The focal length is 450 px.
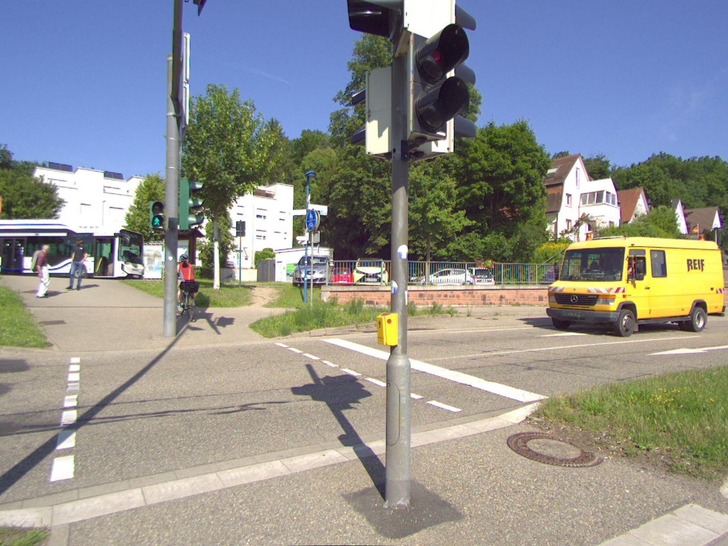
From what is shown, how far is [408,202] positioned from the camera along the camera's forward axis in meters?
22.2

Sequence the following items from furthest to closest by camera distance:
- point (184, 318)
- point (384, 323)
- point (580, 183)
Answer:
1. point (580, 183)
2. point (184, 318)
3. point (384, 323)

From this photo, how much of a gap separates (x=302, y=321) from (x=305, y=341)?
2.07 meters

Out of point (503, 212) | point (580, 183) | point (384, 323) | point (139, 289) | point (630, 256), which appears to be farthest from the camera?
point (580, 183)

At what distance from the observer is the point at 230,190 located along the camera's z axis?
16526 millimetres

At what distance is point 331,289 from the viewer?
58.6 ft

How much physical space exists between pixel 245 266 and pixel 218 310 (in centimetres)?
4299

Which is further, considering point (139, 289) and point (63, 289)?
point (139, 289)

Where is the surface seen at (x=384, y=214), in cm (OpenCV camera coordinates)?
(13, -35, 281)

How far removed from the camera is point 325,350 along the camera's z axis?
8024 millimetres

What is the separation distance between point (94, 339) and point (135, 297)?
6047 mm

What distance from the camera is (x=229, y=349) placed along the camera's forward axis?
25.5 feet

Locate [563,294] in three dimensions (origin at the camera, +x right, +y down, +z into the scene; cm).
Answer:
(582, 59, 1337)

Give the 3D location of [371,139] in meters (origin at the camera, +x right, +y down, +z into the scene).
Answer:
(0.04, -0.86, 3.00)

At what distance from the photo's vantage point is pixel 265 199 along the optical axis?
60312mm

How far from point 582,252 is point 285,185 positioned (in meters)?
52.1

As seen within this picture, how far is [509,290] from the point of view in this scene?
875 inches

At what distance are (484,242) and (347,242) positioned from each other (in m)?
14.4

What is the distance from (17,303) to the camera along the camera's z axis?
11290 millimetres

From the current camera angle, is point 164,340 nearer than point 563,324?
Yes

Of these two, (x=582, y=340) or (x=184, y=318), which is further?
(x=184, y=318)

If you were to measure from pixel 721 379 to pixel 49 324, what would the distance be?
38.7 ft

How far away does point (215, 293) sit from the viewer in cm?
1595
